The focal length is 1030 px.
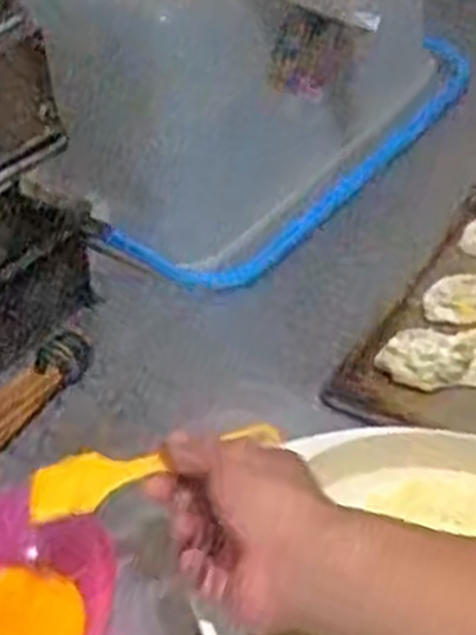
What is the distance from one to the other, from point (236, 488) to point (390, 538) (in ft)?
0.28

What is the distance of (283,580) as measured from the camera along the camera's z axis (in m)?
0.52

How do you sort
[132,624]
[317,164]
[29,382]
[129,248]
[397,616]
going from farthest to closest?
1. [317,164]
2. [129,248]
3. [29,382]
4. [132,624]
5. [397,616]

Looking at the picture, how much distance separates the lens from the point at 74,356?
0.82m

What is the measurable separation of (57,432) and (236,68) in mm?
361

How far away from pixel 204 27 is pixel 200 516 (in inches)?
18.55

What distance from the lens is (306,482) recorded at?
21.81 inches

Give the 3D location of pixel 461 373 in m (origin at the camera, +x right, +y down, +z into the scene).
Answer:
(0.166, 0.040, 0.787)

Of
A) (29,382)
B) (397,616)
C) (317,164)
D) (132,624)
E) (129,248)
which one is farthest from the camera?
(317,164)

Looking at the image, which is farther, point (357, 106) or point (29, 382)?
point (357, 106)

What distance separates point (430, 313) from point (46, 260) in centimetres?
31.3

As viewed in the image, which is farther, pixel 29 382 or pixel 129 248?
pixel 129 248

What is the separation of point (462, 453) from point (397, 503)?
56 mm

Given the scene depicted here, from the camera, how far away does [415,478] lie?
0.70 m

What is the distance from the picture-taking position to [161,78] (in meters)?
0.92

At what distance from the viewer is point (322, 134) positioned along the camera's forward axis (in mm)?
996

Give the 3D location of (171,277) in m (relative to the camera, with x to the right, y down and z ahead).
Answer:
(-0.059, -0.036, 0.912)

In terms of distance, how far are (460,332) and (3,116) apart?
0.39 meters

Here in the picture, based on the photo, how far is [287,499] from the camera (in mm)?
538

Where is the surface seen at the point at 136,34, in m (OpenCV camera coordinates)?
(-0.088, -0.245, 0.871)

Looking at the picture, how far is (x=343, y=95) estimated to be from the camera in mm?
995

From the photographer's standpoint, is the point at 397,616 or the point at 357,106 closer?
the point at 397,616

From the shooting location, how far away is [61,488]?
0.61 meters
